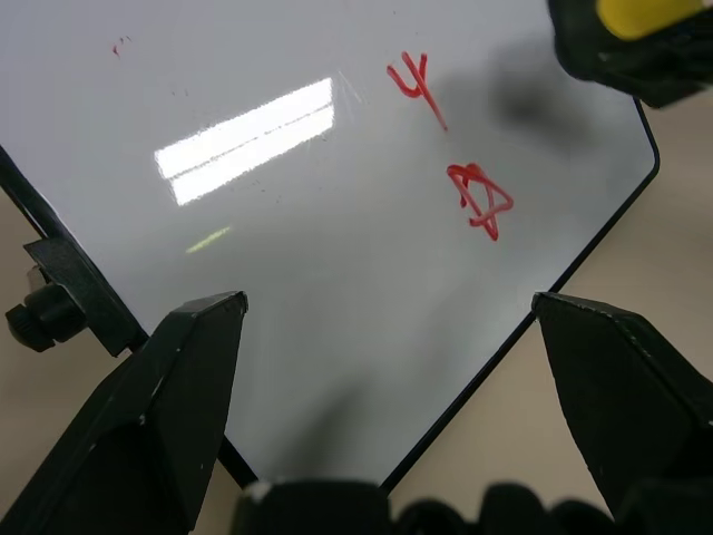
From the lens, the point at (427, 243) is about seventeen centimetres away.
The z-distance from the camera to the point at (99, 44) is twelve centimetres.
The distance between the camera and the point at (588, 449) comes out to eight centimetres.
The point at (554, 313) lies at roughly ten centimetres from the camera.
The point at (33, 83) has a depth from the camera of eleven centimetres.
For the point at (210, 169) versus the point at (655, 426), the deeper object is the point at (210, 169).
